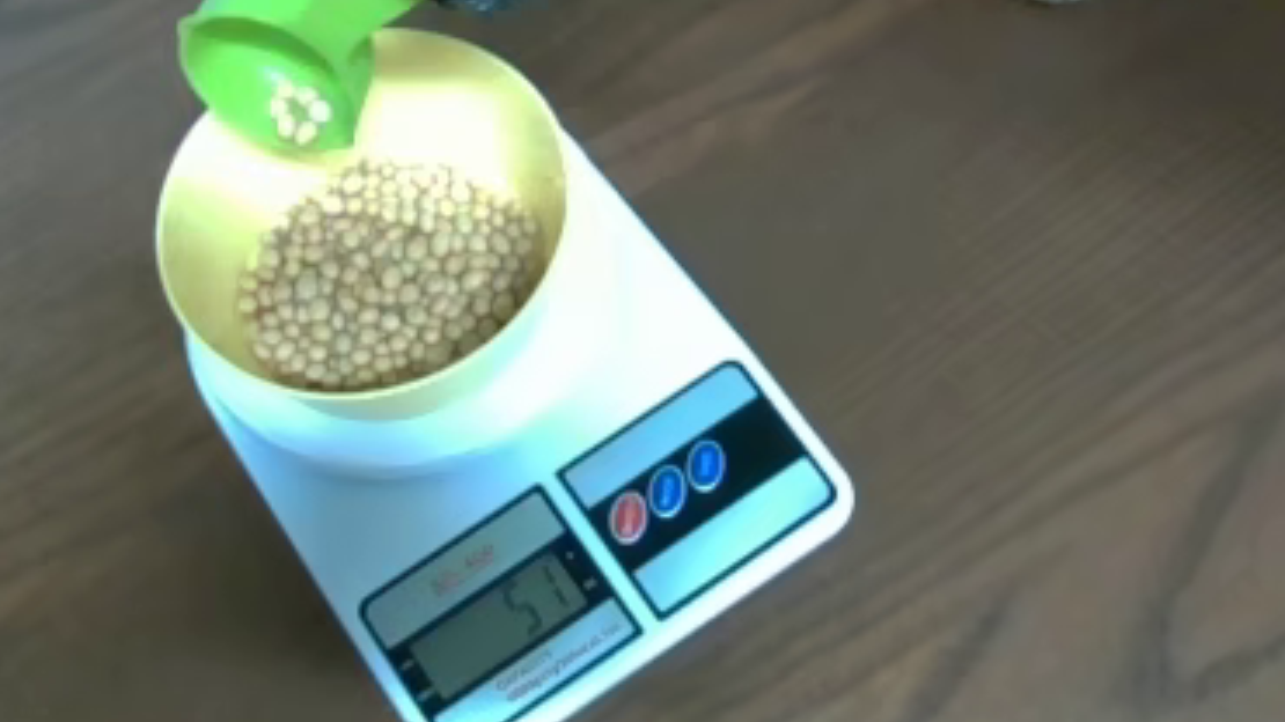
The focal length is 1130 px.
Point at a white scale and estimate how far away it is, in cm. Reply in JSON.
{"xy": [536, 525], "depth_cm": 34.2}
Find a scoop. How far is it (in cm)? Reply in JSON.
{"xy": [272, 39], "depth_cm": 25.5}
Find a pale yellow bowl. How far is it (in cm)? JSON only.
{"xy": [460, 112], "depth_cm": 34.3}
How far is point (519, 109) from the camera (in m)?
0.324
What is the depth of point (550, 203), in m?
0.329
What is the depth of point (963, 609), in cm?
34.0
